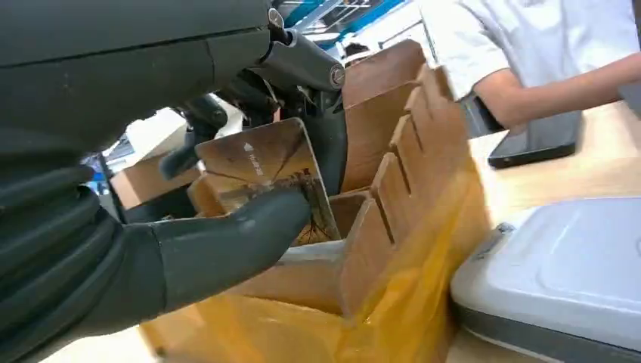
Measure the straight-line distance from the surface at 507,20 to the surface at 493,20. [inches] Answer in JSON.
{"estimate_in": 1.2}
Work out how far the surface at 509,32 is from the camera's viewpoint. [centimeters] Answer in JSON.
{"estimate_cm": 70.0}
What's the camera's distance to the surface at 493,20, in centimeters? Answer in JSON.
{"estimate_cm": 69.9}
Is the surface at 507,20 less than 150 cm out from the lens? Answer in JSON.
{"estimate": true}
